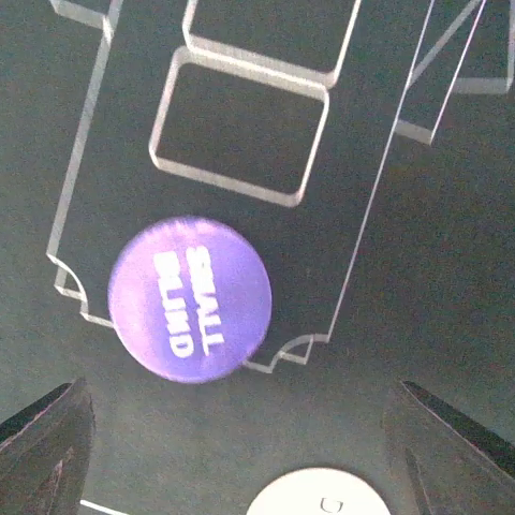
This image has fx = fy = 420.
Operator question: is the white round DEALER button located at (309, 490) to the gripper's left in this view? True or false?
False.
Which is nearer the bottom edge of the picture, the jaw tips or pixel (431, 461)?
Pixel (431, 461).
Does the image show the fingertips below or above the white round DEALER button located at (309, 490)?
Above.
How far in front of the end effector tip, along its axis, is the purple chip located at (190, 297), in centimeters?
3.2 cm.
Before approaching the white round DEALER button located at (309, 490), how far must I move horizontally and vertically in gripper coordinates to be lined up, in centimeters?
Right 2.3 cm and down 4.8 cm.
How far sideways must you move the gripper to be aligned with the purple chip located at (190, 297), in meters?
Left 0.013 m.
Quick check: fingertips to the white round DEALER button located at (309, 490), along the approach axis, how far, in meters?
0.013 m.
